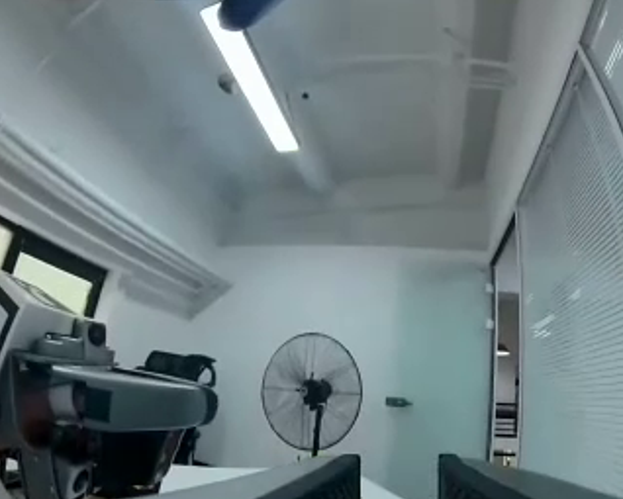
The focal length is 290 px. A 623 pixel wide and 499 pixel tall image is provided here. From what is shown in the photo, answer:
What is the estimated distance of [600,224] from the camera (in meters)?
0.67

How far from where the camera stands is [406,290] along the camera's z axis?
258.9 cm

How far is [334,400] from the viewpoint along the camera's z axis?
1804 millimetres

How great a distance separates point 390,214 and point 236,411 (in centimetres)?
254.3

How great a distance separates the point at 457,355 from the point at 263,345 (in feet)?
6.09

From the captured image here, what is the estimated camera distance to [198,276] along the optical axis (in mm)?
3232

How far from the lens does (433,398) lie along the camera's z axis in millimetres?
2068

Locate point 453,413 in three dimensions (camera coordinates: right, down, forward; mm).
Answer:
(1100, 1331, 1945)

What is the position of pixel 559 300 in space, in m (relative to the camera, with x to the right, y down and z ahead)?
(1.001, 0.174, 0.916)

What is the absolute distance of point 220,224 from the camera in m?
3.79

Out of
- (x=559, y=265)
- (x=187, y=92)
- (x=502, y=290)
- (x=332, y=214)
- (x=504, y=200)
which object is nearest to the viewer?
(x=559, y=265)

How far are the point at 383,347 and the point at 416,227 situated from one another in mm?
1259

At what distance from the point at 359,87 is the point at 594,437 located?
2810 mm

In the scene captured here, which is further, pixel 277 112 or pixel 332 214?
pixel 332 214

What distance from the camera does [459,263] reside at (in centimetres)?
251.1

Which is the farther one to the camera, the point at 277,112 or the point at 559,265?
the point at 277,112

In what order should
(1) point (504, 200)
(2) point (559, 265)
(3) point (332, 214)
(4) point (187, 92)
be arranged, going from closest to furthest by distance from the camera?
(2) point (559, 265) → (1) point (504, 200) → (4) point (187, 92) → (3) point (332, 214)

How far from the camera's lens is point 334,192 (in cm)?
347.3

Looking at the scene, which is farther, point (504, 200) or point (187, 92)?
point (187, 92)

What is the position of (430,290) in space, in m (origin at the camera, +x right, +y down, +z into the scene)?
(1.057, 0.355, 2.500)

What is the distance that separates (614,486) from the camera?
32.1cm

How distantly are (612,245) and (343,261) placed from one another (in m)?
2.46

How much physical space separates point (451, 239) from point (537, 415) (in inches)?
78.71
